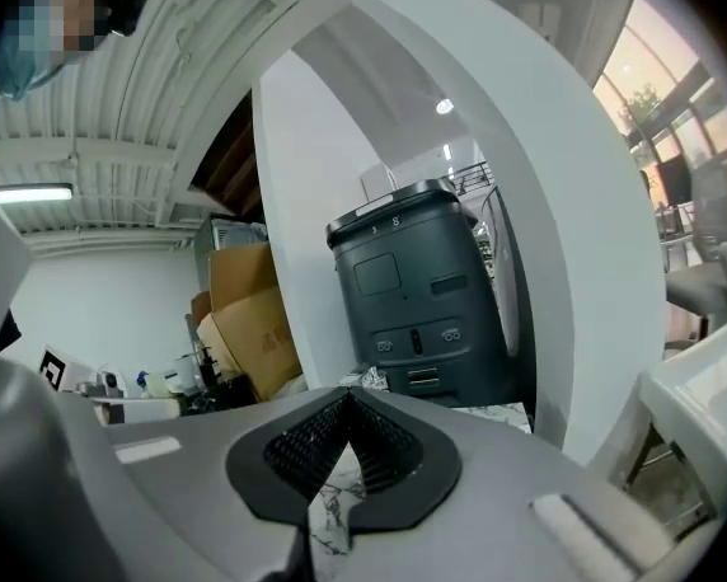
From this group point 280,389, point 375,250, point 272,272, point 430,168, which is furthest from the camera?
point 430,168

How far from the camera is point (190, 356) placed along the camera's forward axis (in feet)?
1.97

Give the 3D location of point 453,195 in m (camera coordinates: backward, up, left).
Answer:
(-0.558, 0.309, -0.291)

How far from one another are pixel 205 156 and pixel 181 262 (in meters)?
1.84

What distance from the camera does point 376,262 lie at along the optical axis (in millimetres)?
655

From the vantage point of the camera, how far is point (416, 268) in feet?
1.98

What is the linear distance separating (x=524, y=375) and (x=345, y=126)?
287.8 cm

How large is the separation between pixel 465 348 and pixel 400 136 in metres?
4.54

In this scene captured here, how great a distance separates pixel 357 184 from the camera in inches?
67.12

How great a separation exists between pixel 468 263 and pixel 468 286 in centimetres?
7.1

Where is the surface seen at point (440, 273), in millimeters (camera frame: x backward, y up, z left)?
(-580, 54, -241)

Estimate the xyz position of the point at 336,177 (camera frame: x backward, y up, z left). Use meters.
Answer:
(-1.363, 0.888, 0.205)

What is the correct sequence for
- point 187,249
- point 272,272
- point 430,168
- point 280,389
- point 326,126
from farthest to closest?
point 430,168, point 187,249, point 326,126, point 272,272, point 280,389

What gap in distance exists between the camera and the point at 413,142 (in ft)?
11.78

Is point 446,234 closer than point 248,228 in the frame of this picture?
Yes

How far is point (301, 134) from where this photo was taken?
109.0 cm

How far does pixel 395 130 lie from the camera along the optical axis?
130.77 inches

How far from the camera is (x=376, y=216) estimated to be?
0.62 meters

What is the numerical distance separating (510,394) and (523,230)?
22.77 inches

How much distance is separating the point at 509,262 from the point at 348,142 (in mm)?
2096

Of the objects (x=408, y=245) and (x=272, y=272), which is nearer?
(x=408, y=245)

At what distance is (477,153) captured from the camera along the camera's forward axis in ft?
11.92

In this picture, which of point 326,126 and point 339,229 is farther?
point 326,126
